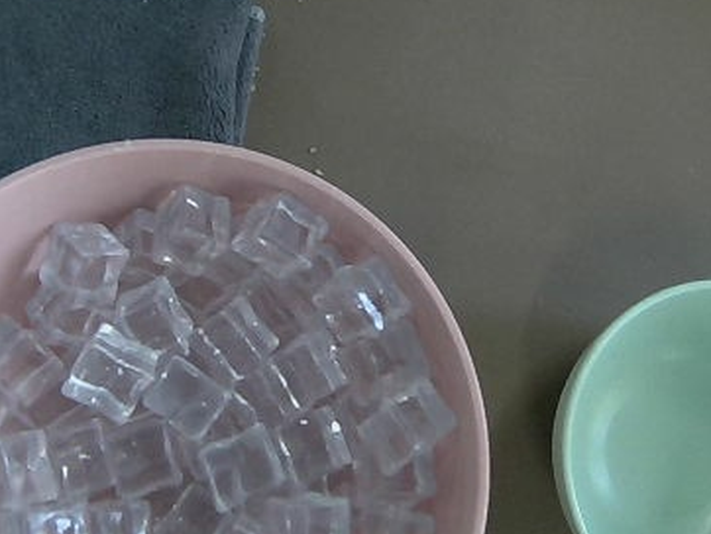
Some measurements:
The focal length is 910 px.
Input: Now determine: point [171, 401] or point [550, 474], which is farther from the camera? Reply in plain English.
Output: Of point [171, 401] and point [550, 474], the camera is farther from point [550, 474].
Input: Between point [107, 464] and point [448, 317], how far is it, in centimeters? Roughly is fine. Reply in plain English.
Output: In the real scene, point [448, 317] and point [107, 464] are separated by 13 cm, point to point.
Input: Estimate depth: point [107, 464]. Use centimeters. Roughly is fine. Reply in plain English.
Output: The range from the camera to point [107, 464] is 32 cm.
